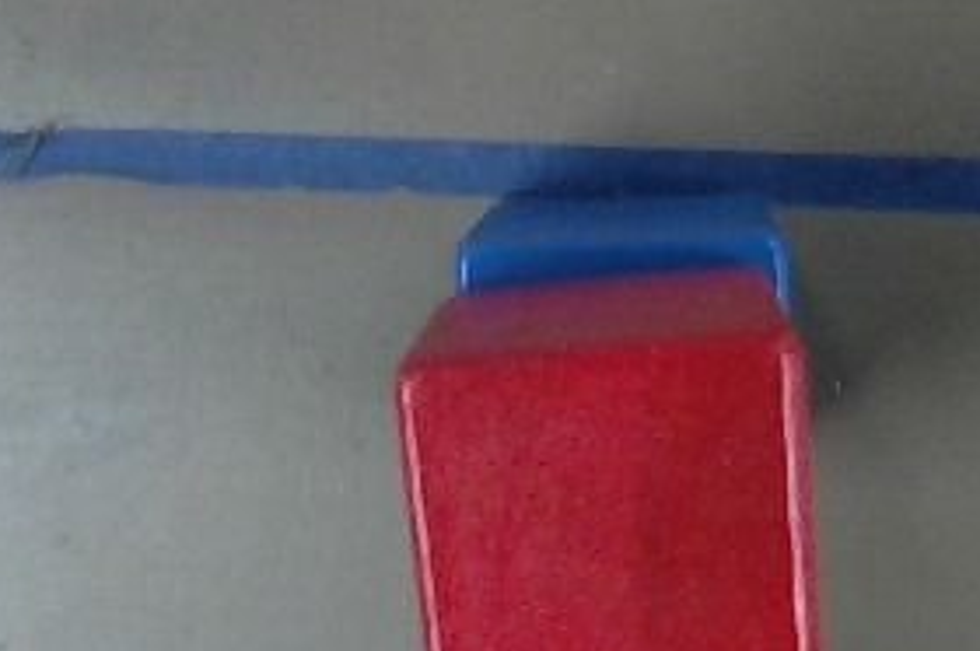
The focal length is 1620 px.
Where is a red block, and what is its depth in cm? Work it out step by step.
Position in the image: (607, 439)
Edges: (412, 515), (810, 484)
Size in pixels = √((810 − 412)² + (515 − 484)²) = 399 px
True size ≈ 4.9 cm
Distance from the camera = focal length × true size ÷ size in pixels = 1620 × 4.9 ÷ 399 = 19.9 cm
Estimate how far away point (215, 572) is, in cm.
30.3
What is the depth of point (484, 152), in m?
0.28
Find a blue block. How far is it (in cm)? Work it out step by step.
Position in the image: (537, 239)
Edges: (467, 237), (785, 254)
Size in pixels = √((785 − 467)² + (254 − 237)²) = 318 px
True size ≈ 4.8 cm
Distance from the camera = focal length × true size ÷ size in pixels = 1620 × 4.8 ÷ 318 = 24.5 cm
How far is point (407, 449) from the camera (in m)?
0.20
